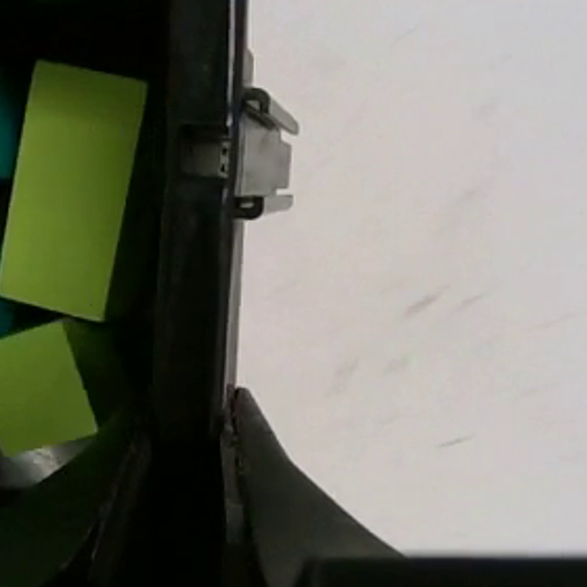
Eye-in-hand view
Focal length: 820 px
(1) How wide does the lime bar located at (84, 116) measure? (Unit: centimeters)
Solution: 2.1
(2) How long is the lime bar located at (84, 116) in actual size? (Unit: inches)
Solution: 1.7
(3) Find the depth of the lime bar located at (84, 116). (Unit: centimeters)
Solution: 14.8
